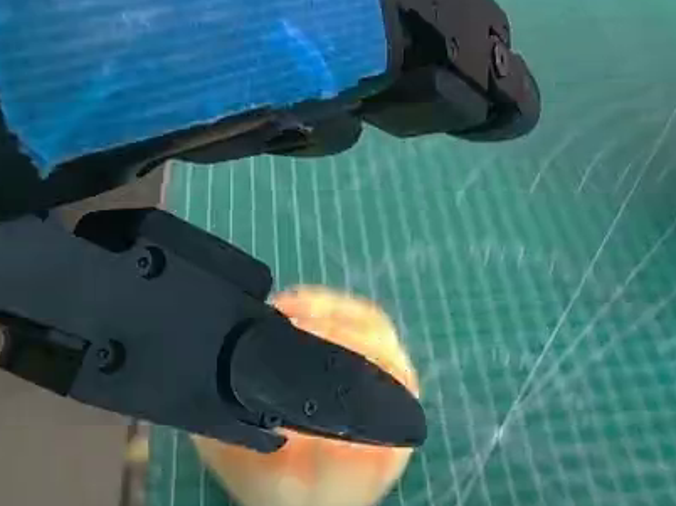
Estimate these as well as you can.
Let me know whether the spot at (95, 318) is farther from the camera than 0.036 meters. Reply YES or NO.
YES.
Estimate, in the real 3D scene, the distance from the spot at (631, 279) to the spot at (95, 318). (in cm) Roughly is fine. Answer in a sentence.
The distance separating the spot at (631, 279) and the spot at (95, 318) is roughly 26 centimeters.
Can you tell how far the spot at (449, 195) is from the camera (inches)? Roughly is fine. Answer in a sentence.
From where the picture was taken, the spot at (449, 195) is about 12 inches away.
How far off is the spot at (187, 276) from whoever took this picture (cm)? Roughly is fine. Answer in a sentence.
The depth of the spot at (187, 276) is 9 centimeters.
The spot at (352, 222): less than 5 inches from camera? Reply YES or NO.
NO.
